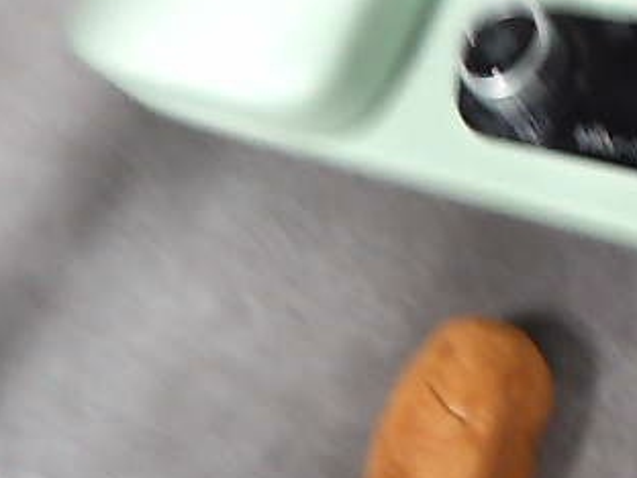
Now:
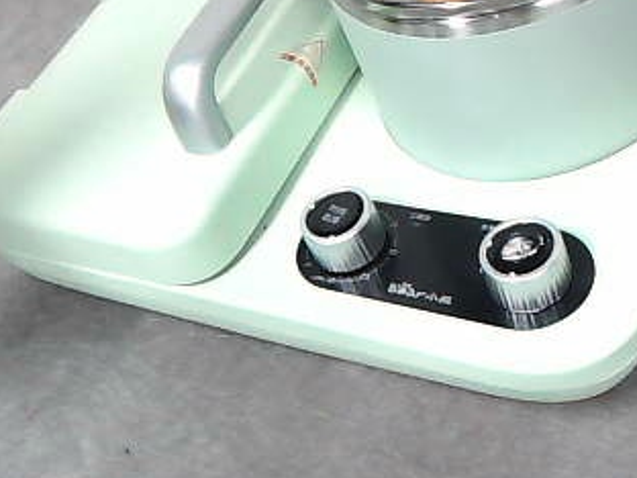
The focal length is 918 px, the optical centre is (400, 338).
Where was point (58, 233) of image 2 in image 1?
[178, 78]
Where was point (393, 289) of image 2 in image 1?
[582, 135]
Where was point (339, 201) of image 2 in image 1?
[504, 24]
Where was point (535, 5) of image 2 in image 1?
out of view
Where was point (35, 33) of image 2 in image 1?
out of view
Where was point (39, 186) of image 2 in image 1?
[148, 18]
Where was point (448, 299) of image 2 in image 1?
out of view
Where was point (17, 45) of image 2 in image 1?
out of view
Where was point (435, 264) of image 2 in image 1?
out of view
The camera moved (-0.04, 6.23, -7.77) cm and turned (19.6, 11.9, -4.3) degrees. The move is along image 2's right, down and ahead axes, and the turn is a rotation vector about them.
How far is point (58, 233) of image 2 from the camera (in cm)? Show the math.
In image 1: (178, 78)
Lens distortion: small
Without the rotation = (178, 78) rotated by (-19.6, -11.9, 4.3) degrees = (-16, 369)
Parallax in y = 369 - 233 = 136 px
Pixels from centre = 369 - 338 = 31 px
Depth = (focal length * move down - pixels from centre * move ahead) / parallax = (918 * 6.23 - 31 * (-7.77)) / 136 = (5719.14 - (-240.87)) / 136 = 5960.01 / 136 = 43.8 cm
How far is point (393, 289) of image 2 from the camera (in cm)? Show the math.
In image 1: (582, 135)
Lens distortion: small
Without the rotation = (582, 135) rotated by (-19.6, -11.9, 4.3) degrees = (389, 461)
Parallax in y = 461 - 289 = 172 px
Pixels from centre = 461 - 338 = 123 px
Depth = (focal length * move down - pixels from centre * move ahead) / parallax = (918 * 6.23 - 123 * (-7.77)) / 172 = (5719.14 - (-955.71)) / 172 = 6674.85 / 172 = 38.8 cm
